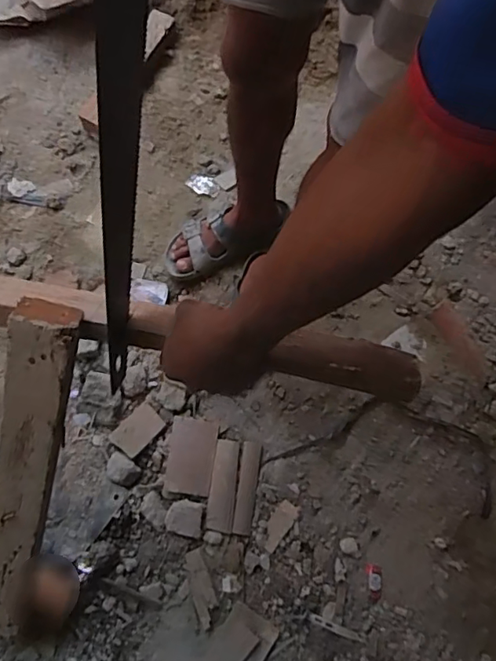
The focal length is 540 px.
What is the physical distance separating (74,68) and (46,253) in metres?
0.482

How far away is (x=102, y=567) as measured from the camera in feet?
2.843

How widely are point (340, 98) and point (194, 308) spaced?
11.86 inches

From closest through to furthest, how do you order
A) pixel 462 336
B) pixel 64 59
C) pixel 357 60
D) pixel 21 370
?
1. pixel 21 370
2. pixel 357 60
3. pixel 462 336
4. pixel 64 59

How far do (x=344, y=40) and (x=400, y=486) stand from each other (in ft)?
2.329

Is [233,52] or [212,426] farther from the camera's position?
[212,426]

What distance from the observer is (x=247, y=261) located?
104.7 centimetres

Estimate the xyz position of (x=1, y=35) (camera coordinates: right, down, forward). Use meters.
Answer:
(-0.567, -0.676, 1.212)

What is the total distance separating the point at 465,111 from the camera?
0.754 feet

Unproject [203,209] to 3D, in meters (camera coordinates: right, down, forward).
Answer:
(-0.092, -0.247, 1.111)

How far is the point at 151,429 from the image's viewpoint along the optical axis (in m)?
0.946

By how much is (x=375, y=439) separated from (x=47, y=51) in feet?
3.643

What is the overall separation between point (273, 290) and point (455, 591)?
77.8cm

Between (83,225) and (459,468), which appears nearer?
(459,468)

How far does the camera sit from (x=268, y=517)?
924 mm

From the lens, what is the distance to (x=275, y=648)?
859 mm

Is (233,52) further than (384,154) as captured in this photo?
Yes

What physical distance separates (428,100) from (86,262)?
894 millimetres

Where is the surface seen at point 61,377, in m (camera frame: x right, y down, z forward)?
(-0.175, 0.044, 0.501)

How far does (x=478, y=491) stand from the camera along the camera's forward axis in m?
0.967

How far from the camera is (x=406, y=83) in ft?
0.875

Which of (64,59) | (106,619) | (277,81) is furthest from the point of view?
(64,59)

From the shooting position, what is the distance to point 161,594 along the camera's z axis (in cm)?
87.4
